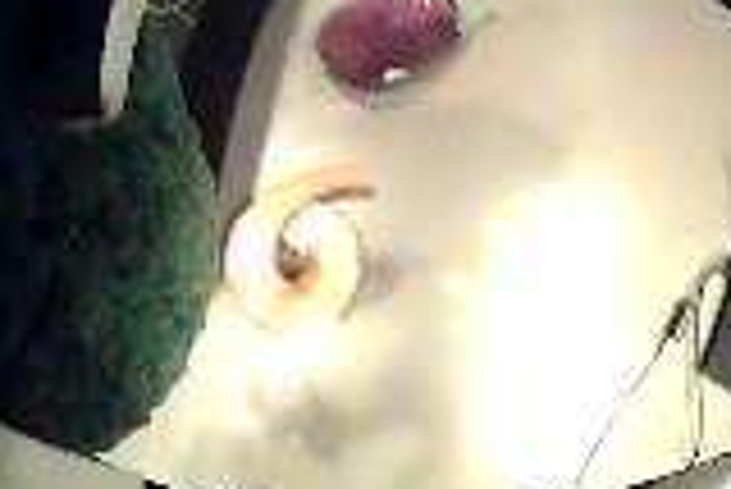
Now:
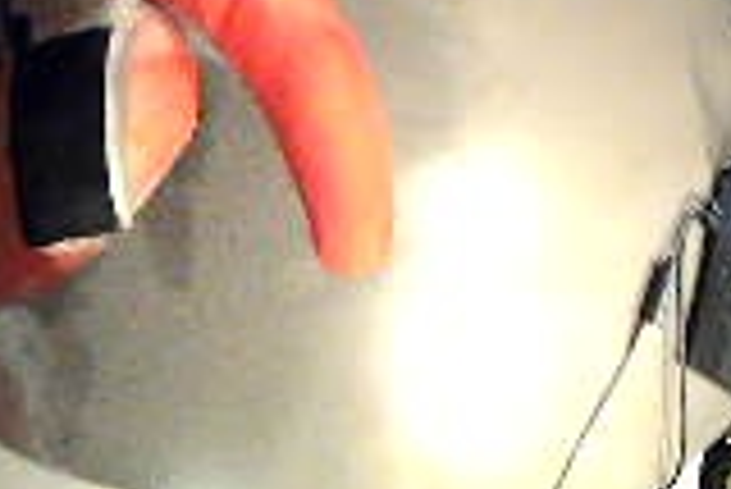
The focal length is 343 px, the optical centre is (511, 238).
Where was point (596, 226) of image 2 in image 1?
[636, 278]
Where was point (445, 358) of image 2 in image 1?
[550, 341]
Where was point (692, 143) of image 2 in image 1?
[718, 216]
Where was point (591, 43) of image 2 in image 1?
[638, 165]
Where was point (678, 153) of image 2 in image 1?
[706, 223]
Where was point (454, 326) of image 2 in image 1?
[556, 326]
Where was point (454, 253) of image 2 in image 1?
[558, 292]
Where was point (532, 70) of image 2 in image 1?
[600, 194]
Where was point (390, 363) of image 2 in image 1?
[526, 340]
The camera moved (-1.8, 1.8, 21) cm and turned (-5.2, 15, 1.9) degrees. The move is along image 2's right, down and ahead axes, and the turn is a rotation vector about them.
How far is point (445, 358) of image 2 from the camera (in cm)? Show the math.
Match in image 1: (550, 341)
Lens distortion: small
Corrected for the turn = (550, 341) rotated by (5.2, -15, -1.9) degrees = (463, 308)
Disparity in y = 308 - 358 = -50 px
Pixels from centre = 308 - 238 = 70 px
Depth = (focal length × move down - pixels from centre × move ahead) / disparity = (343 × 1.8 - 70 × 21) / (-50) = (617.4 - 1470) / (-50) = -852.6 / (-50) = 17.1 cm
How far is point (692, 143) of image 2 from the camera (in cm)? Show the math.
Match in image 1: (718, 216)
Lens distortion: too large to triangulate
Depth ≈ 37.5 cm
